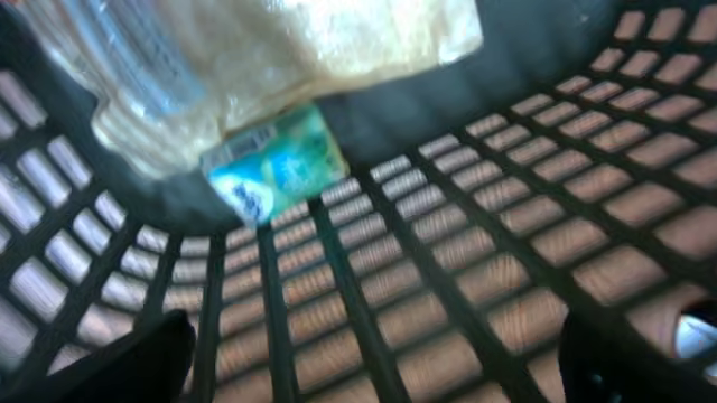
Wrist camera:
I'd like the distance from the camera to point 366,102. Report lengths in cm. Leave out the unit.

24.1

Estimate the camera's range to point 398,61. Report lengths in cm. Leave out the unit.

21.9

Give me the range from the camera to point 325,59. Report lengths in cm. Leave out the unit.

21.2

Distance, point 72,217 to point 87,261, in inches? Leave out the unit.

0.9

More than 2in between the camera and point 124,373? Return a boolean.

True

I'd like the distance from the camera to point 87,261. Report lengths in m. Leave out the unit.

0.175

